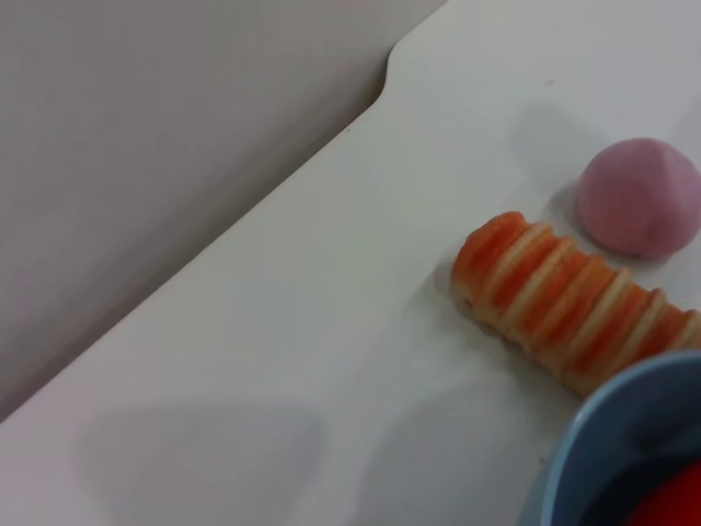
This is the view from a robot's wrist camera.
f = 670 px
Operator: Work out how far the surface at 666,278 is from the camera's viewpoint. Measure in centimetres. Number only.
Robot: 35.4
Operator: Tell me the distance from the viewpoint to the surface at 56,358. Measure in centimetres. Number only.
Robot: 35.1
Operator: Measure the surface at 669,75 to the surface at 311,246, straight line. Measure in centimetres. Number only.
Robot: 27.1
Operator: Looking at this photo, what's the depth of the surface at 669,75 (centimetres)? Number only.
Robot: 44.2
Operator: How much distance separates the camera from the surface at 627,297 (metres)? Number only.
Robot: 0.302
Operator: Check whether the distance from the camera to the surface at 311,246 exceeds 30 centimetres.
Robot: Yes
